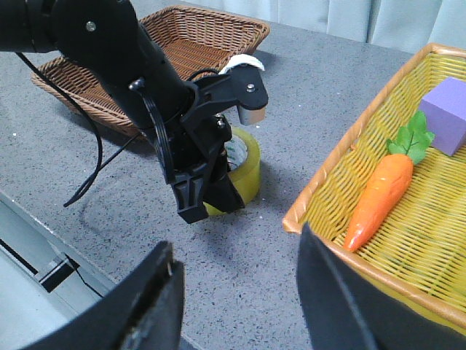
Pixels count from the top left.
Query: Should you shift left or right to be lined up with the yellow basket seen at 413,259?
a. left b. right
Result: b. right
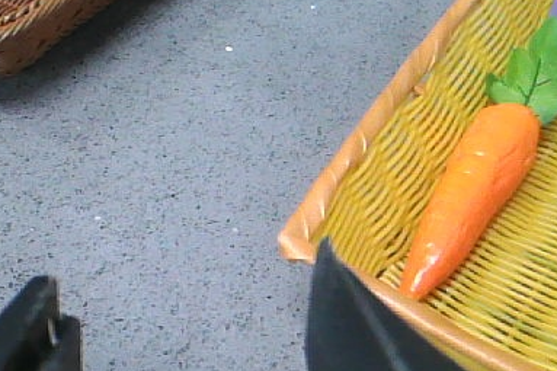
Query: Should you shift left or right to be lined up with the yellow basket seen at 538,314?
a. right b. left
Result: a. right
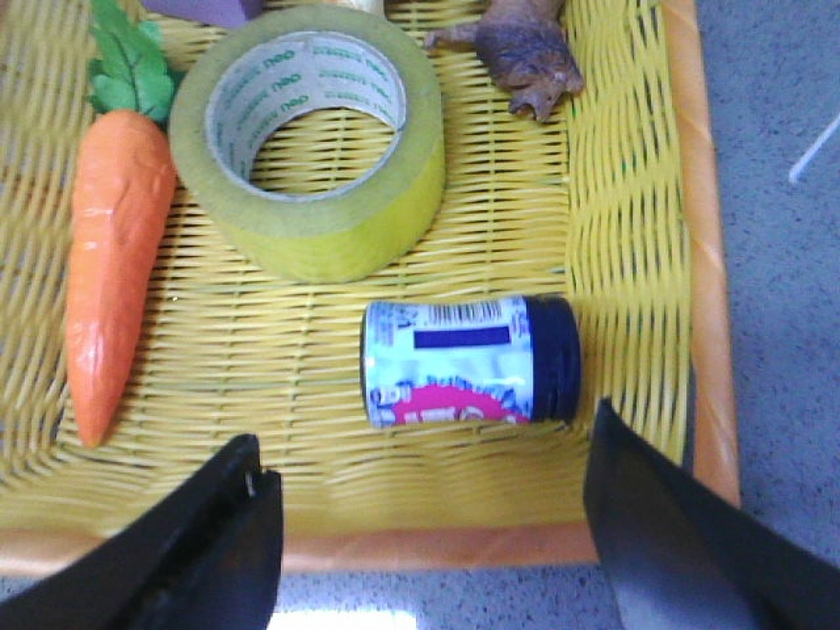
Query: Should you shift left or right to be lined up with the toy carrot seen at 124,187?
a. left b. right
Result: a. left
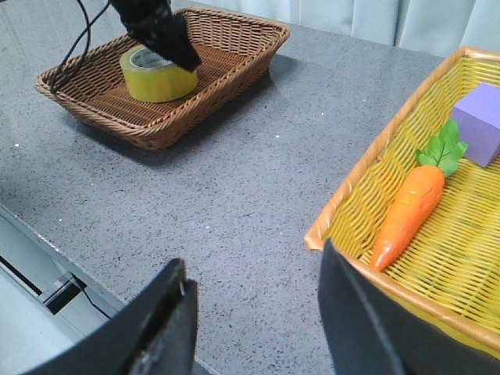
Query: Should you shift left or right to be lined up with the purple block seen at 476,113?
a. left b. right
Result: b. right
